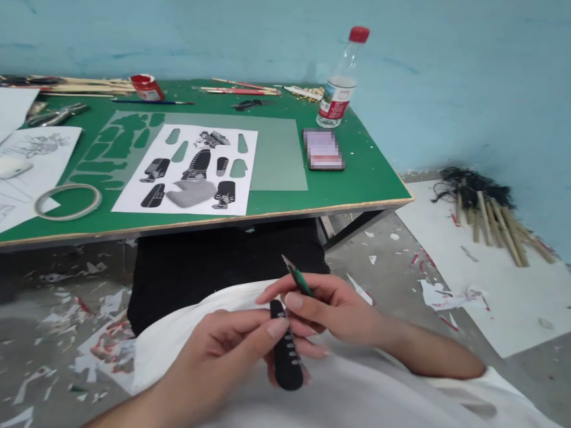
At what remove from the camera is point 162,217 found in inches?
13.68

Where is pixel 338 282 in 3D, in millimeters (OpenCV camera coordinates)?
(54, 91, 209)

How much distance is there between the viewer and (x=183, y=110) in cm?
49.8

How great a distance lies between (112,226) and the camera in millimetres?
341

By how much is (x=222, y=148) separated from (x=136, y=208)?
226mm

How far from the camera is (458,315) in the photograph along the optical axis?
978 millimetres

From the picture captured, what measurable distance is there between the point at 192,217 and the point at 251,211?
0.098 metres

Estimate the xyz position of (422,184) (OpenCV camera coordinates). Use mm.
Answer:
(961, -275, 1391)

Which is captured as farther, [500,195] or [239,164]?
[500,195]

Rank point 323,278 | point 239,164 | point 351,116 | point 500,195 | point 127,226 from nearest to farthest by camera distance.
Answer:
point 323,278
point 127,226
point 239,164
point 351,116
point 500,195

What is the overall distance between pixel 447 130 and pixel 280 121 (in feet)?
3.888

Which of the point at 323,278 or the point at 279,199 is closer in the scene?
the point at 323,278

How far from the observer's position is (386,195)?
40.4 cm

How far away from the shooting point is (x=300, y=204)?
1.237ft

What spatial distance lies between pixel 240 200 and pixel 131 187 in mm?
192

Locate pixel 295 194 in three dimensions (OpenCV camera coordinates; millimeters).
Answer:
(20, -50, 390)

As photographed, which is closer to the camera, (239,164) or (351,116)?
(239,164)

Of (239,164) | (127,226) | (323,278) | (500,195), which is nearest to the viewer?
(323,278)

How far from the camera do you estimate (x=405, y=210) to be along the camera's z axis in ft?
4.098

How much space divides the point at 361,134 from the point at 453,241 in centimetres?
115.9

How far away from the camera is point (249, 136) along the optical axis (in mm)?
467

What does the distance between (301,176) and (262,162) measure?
9.2 cm

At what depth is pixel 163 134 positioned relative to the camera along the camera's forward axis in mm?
445
